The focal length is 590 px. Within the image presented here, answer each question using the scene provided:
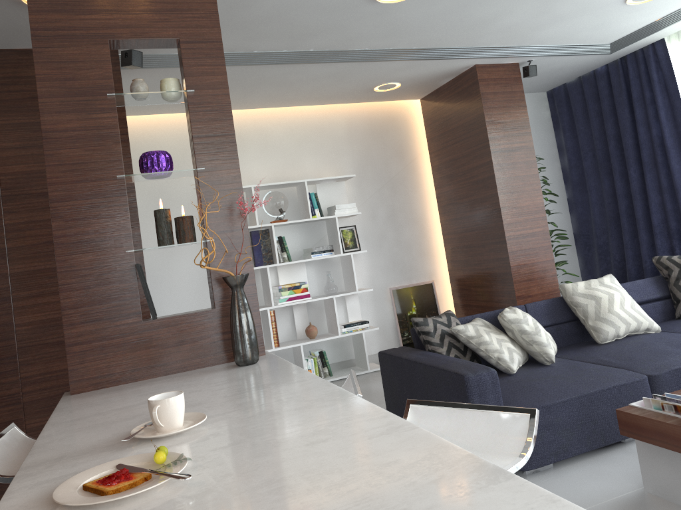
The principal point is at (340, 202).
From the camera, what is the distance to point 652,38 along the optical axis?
5101mm

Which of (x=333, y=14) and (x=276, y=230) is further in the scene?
(x=276, y=230)

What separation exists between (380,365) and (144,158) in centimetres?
196

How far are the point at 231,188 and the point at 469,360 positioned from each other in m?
1.80

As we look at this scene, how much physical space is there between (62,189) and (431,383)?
1.93 metres

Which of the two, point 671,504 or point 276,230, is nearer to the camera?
point 671,504

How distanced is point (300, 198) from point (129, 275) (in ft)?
10.8

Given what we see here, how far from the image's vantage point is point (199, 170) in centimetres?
239

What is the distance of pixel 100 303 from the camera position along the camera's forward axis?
2.20 m

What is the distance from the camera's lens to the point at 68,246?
2.19 m

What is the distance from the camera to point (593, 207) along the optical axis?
242 inches

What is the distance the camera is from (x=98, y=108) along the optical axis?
229 centimetres

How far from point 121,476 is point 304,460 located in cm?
34

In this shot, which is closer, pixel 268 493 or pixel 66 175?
pixel 268 493

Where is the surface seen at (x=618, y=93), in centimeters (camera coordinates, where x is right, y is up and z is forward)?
(269, 106, 568)

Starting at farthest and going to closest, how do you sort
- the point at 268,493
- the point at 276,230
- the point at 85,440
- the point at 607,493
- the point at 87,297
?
the point at 276,230, the point at 607,493, the point at 87,297, the point at 85,440, the point at 268,493

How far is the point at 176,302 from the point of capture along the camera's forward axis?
202 inches

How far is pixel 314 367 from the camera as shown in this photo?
5.19m

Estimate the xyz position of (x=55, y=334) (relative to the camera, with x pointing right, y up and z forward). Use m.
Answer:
(-1.58, -0.73, 3.25)

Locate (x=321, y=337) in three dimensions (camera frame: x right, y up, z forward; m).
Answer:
(-0.17, -1.22, 5.33)

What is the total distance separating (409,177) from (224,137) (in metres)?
3.79

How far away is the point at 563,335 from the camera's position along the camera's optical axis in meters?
3.83

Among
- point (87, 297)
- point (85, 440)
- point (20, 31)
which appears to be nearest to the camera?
point (85, 440)
